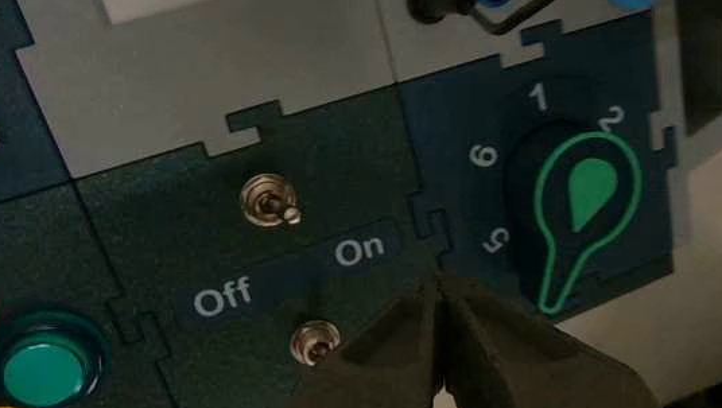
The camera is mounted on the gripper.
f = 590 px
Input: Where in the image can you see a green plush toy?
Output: not in view
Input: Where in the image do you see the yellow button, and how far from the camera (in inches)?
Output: not in this picture
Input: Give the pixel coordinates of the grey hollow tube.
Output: not in view
